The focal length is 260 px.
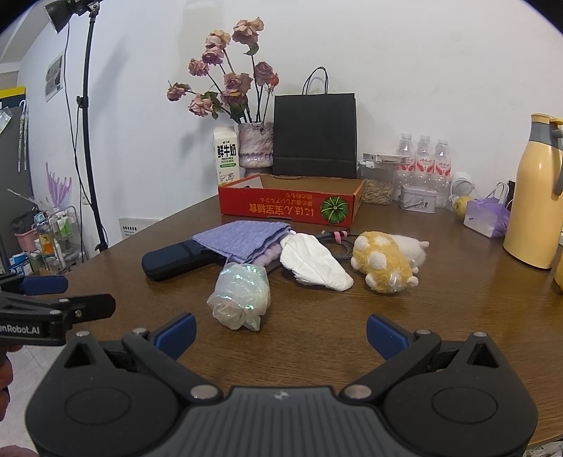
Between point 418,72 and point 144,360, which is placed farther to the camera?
point 418,72

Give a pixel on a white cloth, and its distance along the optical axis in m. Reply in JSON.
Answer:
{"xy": [313, 262], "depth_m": 0.339}

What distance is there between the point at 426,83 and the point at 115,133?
139.1 centimetres

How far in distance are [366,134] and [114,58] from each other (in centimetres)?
131.7

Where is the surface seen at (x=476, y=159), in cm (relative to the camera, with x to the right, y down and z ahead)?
(63.5, -30.9, 64.1)

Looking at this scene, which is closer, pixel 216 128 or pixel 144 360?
pixel 144 360

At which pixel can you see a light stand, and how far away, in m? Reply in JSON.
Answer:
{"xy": [87, 140], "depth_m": 0.668}

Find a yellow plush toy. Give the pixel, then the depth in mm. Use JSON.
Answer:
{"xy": [384, 262], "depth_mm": 284}

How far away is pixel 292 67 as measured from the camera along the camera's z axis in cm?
71.7

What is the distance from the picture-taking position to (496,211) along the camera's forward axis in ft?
1.554

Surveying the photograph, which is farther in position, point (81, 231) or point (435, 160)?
point (81, 231)

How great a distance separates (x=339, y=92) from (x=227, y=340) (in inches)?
31.55

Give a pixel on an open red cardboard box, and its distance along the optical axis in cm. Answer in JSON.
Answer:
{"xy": [289, 206], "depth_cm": 55.5}

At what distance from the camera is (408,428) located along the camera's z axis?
0.040 m

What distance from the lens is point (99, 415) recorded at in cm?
3.8

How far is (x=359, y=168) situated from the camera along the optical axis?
0.704m

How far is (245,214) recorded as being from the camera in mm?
602

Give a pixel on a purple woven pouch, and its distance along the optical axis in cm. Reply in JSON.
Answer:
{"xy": [243, 237], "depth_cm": 36.1}

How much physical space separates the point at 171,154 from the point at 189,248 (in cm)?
82.2

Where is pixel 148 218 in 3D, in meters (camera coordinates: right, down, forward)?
(-0.672, -0.177, 1.178)

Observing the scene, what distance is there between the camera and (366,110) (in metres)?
0.711

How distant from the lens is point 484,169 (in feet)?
2.107

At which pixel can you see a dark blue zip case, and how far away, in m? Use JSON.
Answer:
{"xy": [174, 258], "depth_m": 0.353}
